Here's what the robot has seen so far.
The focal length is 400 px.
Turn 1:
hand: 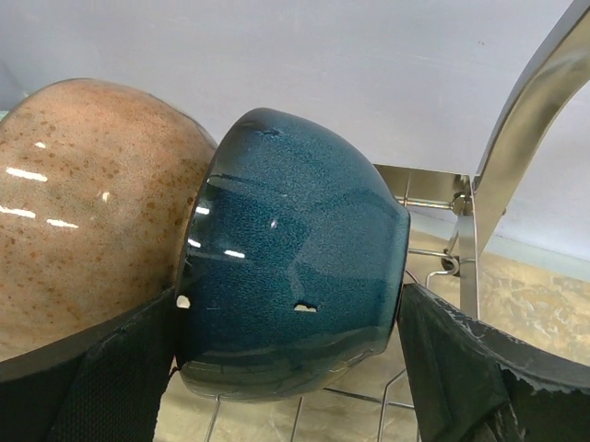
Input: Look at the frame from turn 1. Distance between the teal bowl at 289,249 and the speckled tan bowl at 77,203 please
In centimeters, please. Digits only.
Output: 7.1
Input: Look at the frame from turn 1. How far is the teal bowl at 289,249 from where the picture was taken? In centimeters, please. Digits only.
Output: 11.7
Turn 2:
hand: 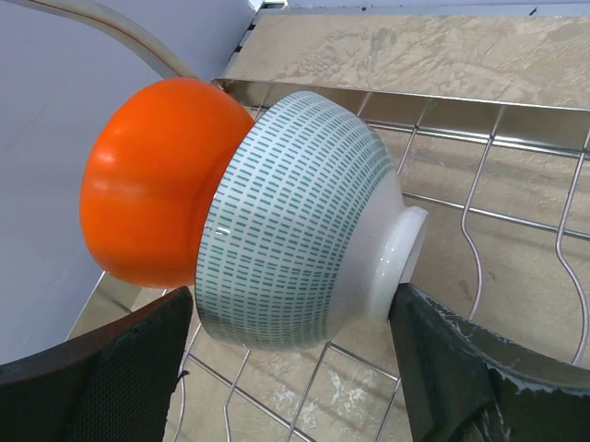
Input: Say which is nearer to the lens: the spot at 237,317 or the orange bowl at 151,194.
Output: spot at 237,317
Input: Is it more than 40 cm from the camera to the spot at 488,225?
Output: no
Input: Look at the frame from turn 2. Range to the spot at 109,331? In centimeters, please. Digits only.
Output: 9.9
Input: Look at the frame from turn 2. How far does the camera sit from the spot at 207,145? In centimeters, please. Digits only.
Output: 17.2
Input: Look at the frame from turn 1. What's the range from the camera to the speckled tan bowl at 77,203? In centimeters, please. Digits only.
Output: 13.1
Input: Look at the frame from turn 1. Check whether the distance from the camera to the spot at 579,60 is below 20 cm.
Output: yes
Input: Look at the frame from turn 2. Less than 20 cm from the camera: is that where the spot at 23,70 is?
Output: no
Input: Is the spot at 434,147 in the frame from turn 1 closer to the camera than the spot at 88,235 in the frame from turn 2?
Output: no
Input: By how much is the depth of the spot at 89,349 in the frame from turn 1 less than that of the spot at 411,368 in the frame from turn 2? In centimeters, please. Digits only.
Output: 2.9
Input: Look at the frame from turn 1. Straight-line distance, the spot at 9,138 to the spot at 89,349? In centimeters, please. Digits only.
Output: 8.9
